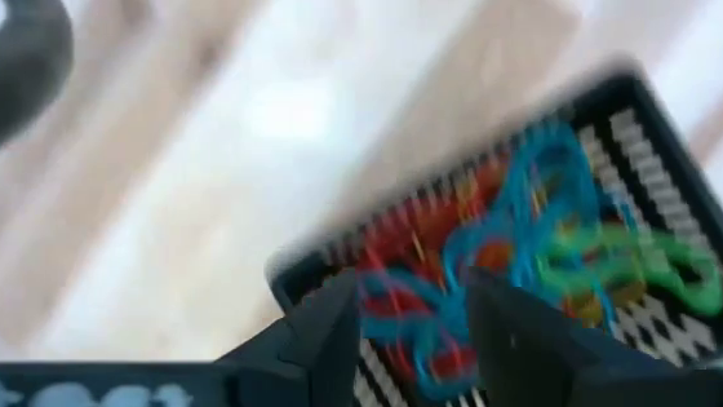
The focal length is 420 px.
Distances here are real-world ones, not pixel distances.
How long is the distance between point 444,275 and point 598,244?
2.70 inches

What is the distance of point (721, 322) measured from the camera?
0.149 m

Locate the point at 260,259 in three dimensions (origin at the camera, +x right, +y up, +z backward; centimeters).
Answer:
(-5.1, -2.8, -21.2)

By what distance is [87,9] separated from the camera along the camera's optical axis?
220mm

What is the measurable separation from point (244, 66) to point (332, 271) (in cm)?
11.6

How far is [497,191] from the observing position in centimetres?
17.7

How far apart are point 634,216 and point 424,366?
11.3 centimetres

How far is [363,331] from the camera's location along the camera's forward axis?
7.48 inches

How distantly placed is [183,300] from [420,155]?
0.460 feet

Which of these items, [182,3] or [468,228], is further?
[182,3]

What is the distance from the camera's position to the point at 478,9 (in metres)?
0.201

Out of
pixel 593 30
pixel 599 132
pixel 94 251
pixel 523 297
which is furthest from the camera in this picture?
pixel 94 251

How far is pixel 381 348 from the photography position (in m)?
0.190

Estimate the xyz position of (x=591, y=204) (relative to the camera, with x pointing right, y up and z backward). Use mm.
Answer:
(101, -1, -178)

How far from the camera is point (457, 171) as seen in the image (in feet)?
0.518

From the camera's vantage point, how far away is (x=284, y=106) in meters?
0.210

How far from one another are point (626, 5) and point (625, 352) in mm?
197

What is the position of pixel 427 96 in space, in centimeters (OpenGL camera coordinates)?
(3.3, 5.2, -20.4)

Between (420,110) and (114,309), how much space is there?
0.187 m

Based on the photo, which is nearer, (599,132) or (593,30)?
(599,132)

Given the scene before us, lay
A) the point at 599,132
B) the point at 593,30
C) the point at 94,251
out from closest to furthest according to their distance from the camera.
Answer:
the point at 599,132
the point at 593,30
the point at 94,251

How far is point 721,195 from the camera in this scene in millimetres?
191

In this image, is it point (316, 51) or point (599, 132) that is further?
point (316, 51)
